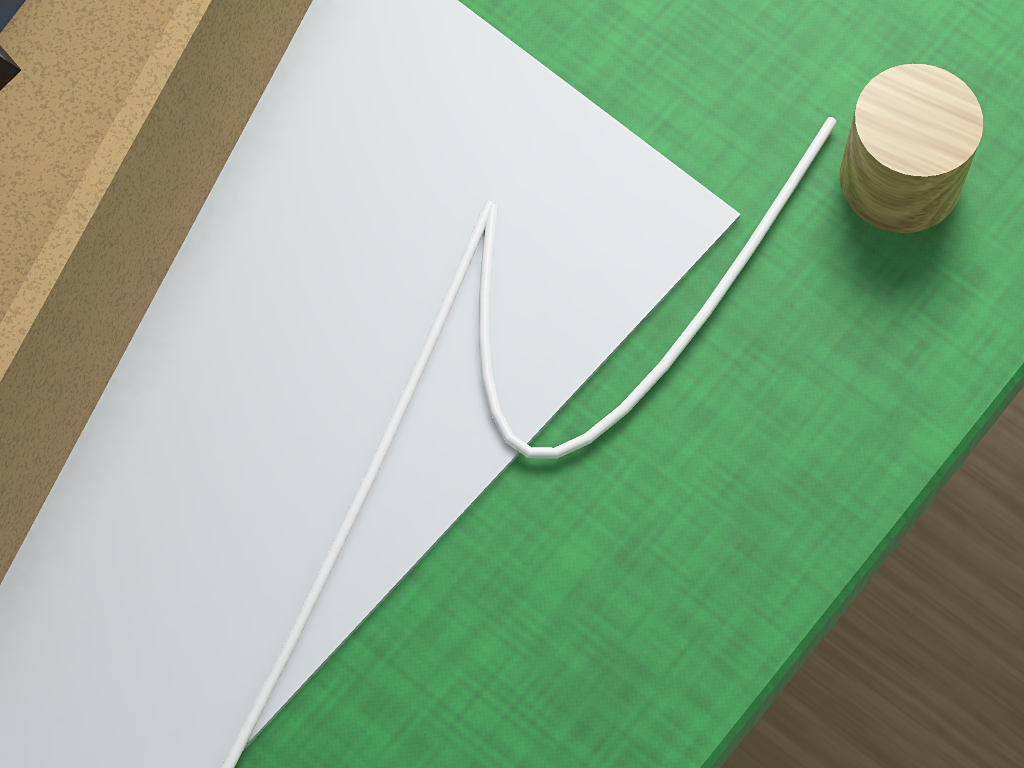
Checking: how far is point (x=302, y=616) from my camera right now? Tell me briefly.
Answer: Roughly 65.8 cm.
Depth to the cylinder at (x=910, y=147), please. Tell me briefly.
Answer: Close to 67.9 cm.
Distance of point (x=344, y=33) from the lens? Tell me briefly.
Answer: Roughly 73.1 cm.
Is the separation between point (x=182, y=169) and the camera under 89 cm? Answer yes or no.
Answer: Yes
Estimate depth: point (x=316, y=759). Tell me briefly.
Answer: Approximately 64.9 cm.
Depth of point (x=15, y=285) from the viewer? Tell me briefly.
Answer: It's 69.6 cm away.
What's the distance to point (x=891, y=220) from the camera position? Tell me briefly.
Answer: I'd say 70.2 cm.
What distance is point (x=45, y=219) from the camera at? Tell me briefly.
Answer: Somewhere near 70.4 cm.
